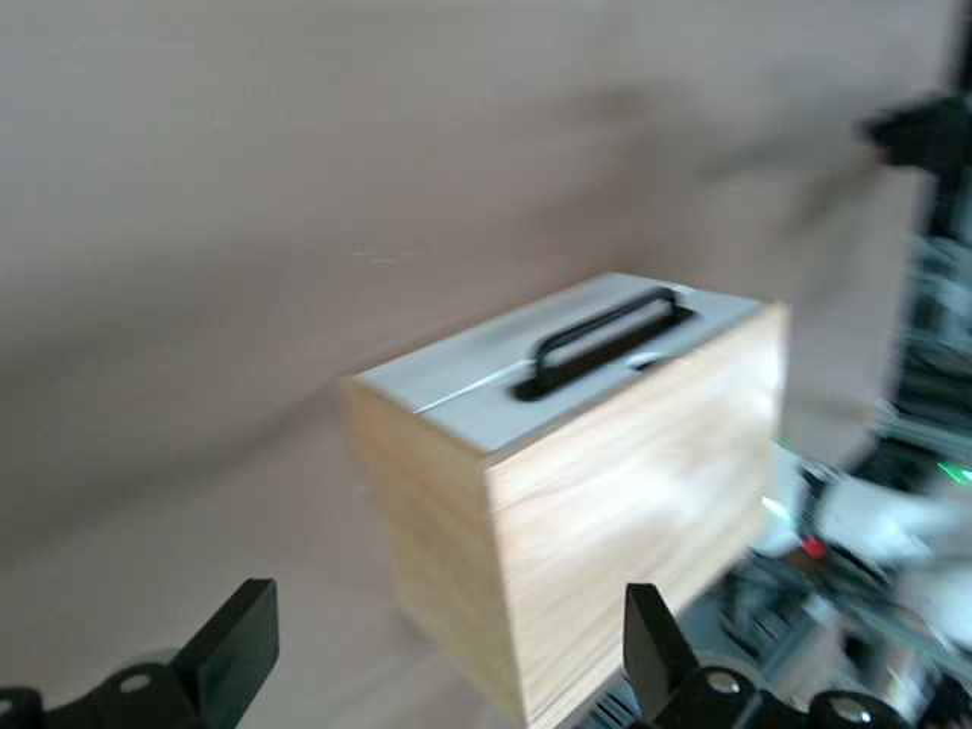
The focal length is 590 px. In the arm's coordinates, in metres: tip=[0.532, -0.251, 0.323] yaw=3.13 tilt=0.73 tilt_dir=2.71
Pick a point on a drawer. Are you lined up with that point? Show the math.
Drawer: pixel (503, 412)
Where the gripper would land if it went straight down: (170, 333)
Gap right in the picture ≈ 0.165 m
Gap up in the picture ≈ -0.054 m
Picture right, in the arm's axes = (cos(yaw), sin(yaw)) = (cos(3.13), sin(3.13)) = (-1.000, 0.012)
Picture up, in the arm's axes = (-sin(yaw), cos(yaw)) = (-0.012, -1.000)
Move = gap right · picture right + gap up · picture up = 0.165 · (-1.000, 0.012) + (-0.054) · (-0.012, -1.000) = (-0.164, 0.056) m
Target = tip + move = (0.532, -0.251) + (-0.164, 0.056) = (0.368, -0.195) m
Length of the move = √((-0.164)² + 0.056²) = 0.173 m
Lined up (within 0.02 m)? 0.173 ≥ 0.02, so no
